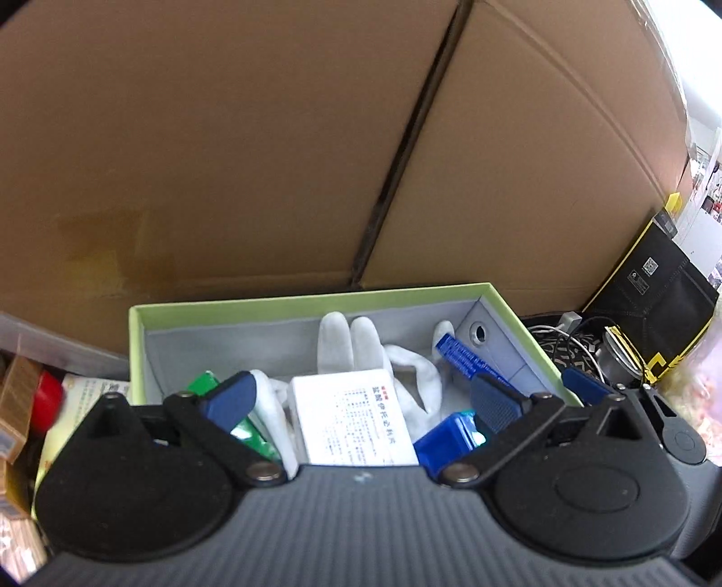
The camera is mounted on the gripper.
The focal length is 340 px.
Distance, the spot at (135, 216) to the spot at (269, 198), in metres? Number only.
0.075
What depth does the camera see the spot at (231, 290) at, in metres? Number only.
0.206
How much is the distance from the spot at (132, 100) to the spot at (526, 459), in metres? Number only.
0.189
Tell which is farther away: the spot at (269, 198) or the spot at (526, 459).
spot at (269, 198)
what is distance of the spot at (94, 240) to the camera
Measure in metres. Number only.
0.137
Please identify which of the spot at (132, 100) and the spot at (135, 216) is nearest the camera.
spot at (132, 100)
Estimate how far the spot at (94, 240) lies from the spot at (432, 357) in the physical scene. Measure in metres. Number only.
0.278
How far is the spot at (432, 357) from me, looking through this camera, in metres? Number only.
0.301
